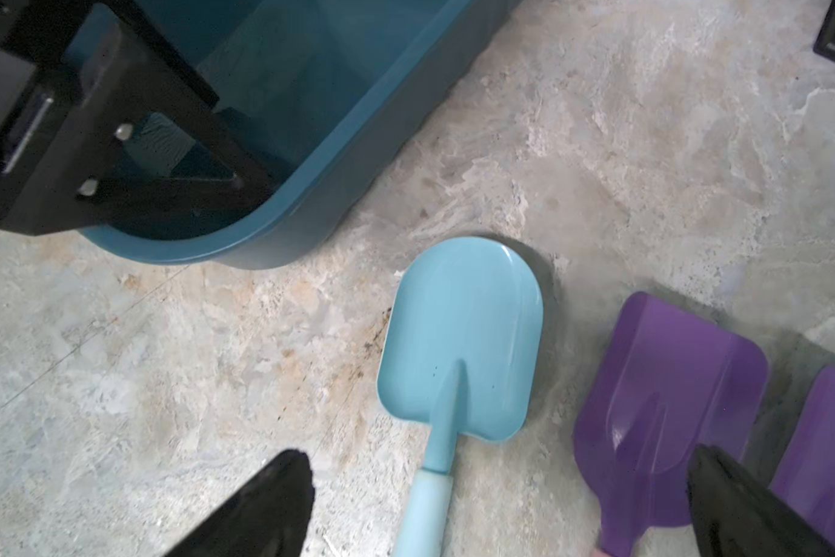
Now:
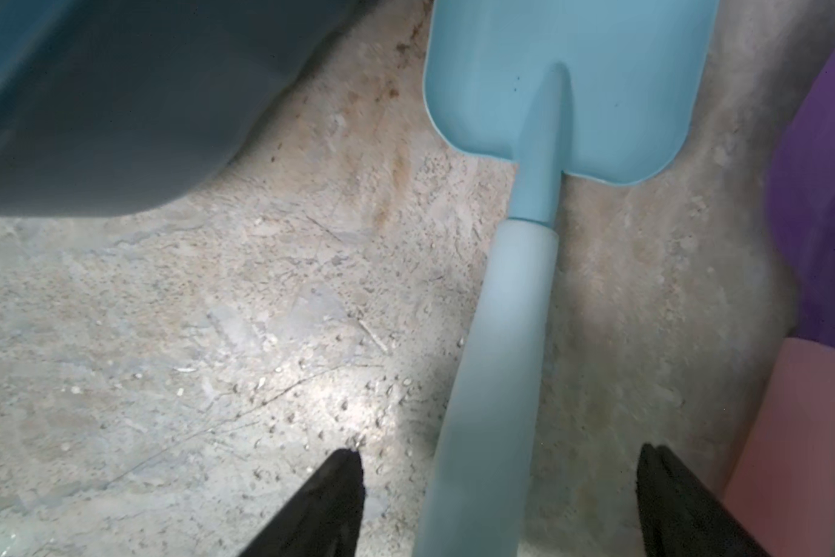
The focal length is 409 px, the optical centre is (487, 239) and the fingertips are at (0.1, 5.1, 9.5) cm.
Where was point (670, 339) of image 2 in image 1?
[527, 547]
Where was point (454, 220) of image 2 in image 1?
[391, 461]
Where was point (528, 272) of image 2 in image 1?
[431, 505]
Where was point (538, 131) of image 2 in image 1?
[445, 404]
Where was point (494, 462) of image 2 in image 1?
out of view
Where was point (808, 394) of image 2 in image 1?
out of view
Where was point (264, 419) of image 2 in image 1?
out of view
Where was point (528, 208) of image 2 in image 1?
[434, 461]
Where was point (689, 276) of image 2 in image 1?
[538, 501]
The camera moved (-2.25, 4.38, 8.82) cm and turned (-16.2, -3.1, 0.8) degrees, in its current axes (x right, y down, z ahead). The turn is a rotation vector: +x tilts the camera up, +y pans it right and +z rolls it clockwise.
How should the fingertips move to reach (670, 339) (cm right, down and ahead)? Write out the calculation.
Match in image 1: (527, 547)
Lens distortion: small
With the camera's turn undone = (527, 547) rotated by (16.2, 3.1, -0.8) degrees = (545, 395)
Shift in x = 545 - 670 = -125 px
Pixels from centre = 545 - 487 = 58 px
Depth = (focal length · move right - pixels from centre · move ahead) / shift = (409 · (-2.25) - 58 · 8.82) / (-125) = (-920.25 - 511.56) / (-125) = -1431.81 / (-125) = 11.5 cm
Right of the camera ≈ 5.1 cm
Down from the camera ≈ 2.6 cm
Offset = (right, down, depth) - fingertips = (5.1, 2.6, 11.5) - (0.1, 5.1, 9.5) = (5.0, -2.5, 2.0) cm
Between the fingers? no
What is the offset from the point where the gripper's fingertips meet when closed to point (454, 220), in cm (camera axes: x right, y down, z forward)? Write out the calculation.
Match in image 1: (391, 461)
Lens distortion: small, but non-square pixels can throw off triangulation
Depth by eye ≈ 11.7 cm
Right of the camera = (x - centre x) · depth / focal length = (454 - 487) · 11.7 / 409 = -0.9 cm
Down from the camera = (y - centre y) · depth / focal length = (220 - 239) · 11.7 / 409 = -0.5 cm
Offset = (right, down, depth) - fingertips = (-0.9, -0.5, 11.7) - (0.1, 5.1, 9.5) = (-1.0, -5.6, 2.2) cm
Between the fingers? no
